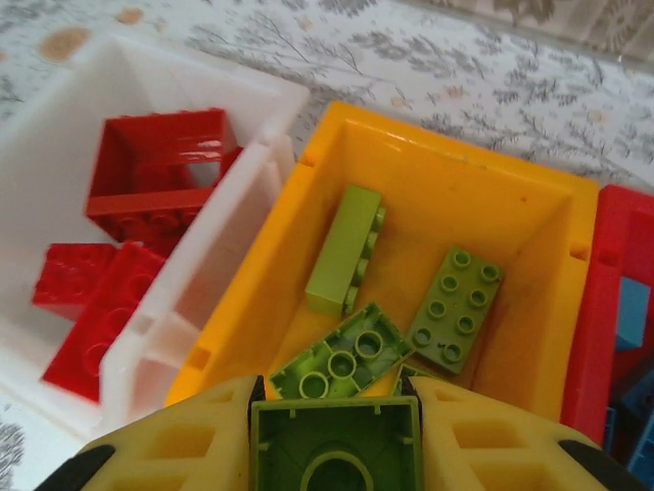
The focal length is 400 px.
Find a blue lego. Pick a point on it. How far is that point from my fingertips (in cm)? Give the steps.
Where the fingertips would meet: pixel (335, 397), depth: about 9.3 cm
Blue lego: pixel (635, 294), depth: about 18.5 cm
Forward = object depth - fingertip depth = 18.5 - 9.3 = 9.2 cm
Right of the fingertips: about 14.2 cm
Down from the fingertips: about -1.3 cm
Total distance = sqrt(forward^2 + right^2 + down^2) = sqrt(9.2^2 + 14.2^2 + (-1.3)^2) = 17.0 cm
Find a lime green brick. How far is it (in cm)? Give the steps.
Pixel: (348, 246)
Opposite edges: (324, 312), (366, 190)
Apparent size = sqrt((366 - 324)^2 + (312 - 190)^2) = 129 px
Actual size: about 6.7 cm
Depth = focal length * actual size / apparent size = 400 * 6.7 / 129 = 20.8 cm
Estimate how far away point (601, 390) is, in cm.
12.7
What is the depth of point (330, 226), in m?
0.21
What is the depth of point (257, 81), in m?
0.19
